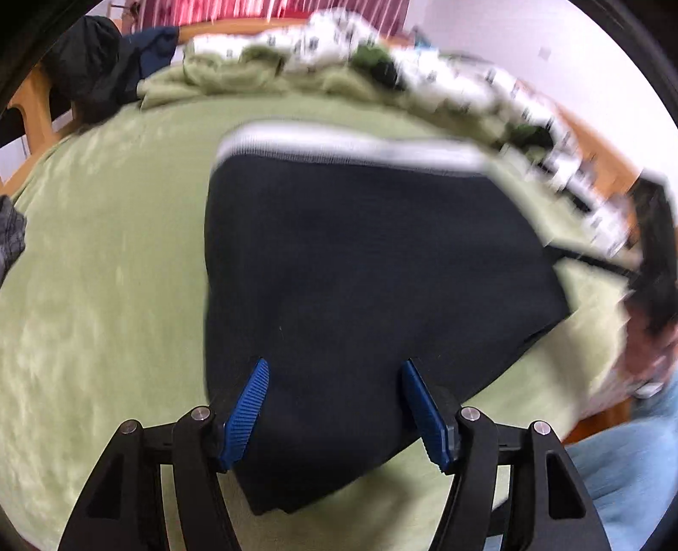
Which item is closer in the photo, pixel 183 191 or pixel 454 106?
pixel 183 191

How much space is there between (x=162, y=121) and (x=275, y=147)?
0.467 m

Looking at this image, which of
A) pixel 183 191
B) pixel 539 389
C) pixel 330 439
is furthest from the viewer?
pixel 183 191

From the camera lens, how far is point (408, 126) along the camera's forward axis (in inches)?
23.18

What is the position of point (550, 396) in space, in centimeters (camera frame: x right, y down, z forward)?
(21.6, 11.6, 17.9)

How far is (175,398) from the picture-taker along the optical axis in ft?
0.404

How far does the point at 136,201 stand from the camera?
0.230 m

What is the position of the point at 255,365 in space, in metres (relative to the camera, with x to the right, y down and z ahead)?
(-0.033, 0.035, 0.096)

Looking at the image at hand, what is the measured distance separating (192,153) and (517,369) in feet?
1.569

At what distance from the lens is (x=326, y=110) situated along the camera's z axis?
53.1 cm

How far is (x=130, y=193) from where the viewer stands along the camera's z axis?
0.779 ft

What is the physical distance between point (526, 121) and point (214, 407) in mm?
962

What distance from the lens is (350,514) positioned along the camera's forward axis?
0.103 metres

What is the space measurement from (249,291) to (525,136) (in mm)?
924

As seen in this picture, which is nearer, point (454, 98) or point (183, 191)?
point (183, 191)

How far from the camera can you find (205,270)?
18.9 cm

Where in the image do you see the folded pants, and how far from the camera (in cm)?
[361, 289], 14.8 cm

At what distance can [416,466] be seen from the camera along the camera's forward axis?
0.422ft
